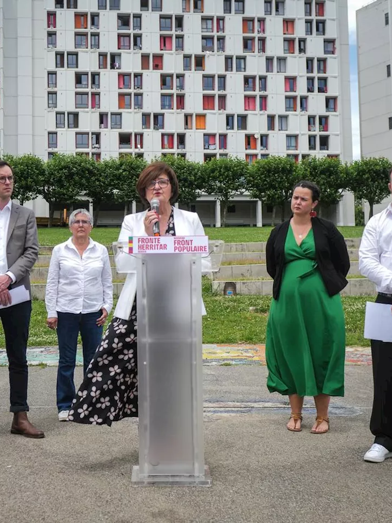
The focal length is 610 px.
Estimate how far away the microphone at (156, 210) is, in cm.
420.3
